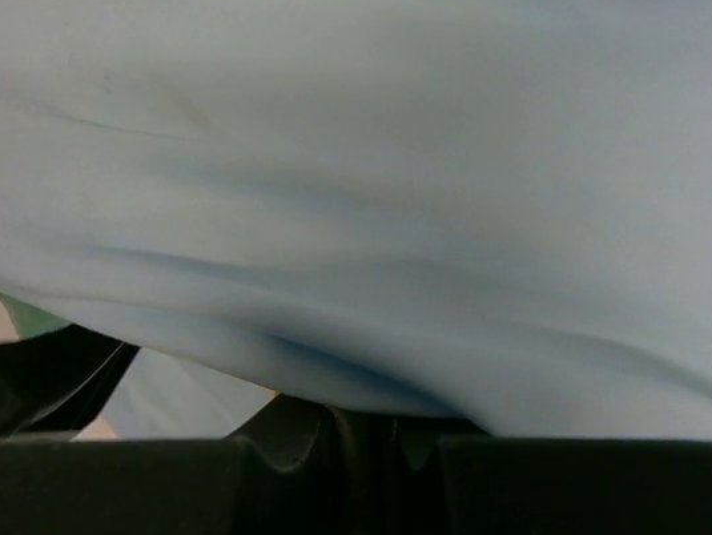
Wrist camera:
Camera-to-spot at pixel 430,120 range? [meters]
0.163

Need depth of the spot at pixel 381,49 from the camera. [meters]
0.167

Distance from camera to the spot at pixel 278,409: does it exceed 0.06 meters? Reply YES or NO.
YES

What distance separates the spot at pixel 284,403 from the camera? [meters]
0.095

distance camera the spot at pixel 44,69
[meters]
0.170

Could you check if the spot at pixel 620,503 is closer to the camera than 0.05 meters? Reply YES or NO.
YES

